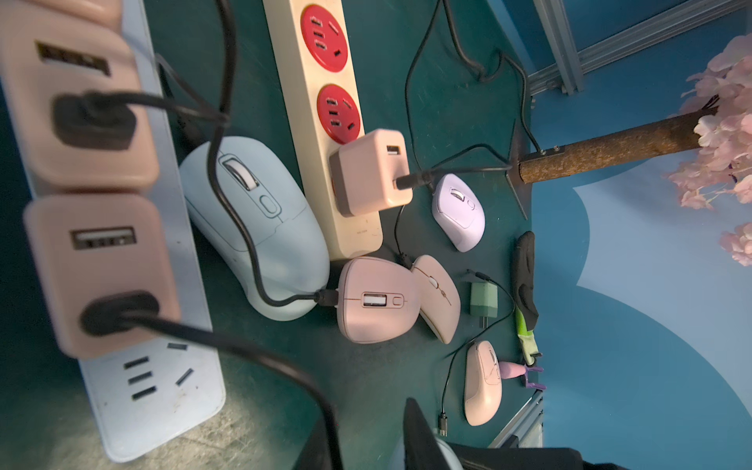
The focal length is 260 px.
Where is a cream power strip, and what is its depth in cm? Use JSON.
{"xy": [306, 26], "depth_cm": 16.0}
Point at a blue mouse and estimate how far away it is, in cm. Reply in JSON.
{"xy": [262, 191], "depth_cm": 14.0}
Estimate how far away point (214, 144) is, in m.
0.083
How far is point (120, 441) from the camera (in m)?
0.104
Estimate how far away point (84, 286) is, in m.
0.067
